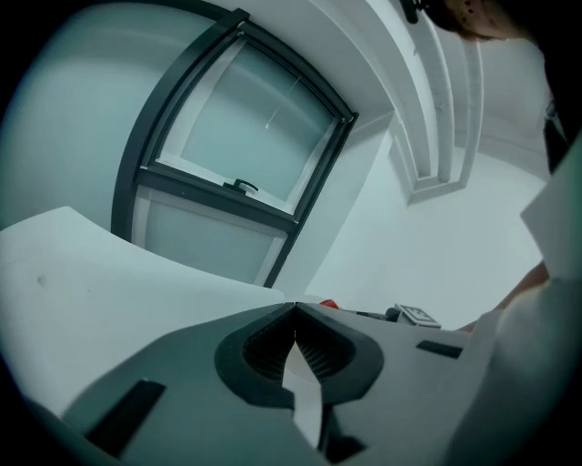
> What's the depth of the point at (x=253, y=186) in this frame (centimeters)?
66.8 cm.
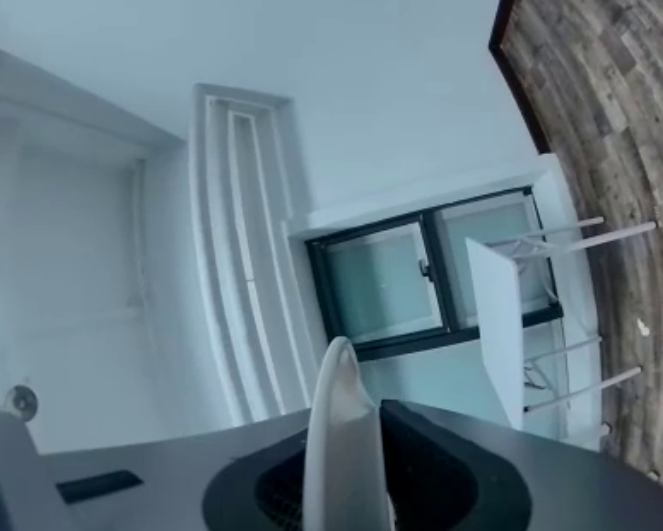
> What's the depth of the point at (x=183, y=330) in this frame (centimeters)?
183.7 cm.
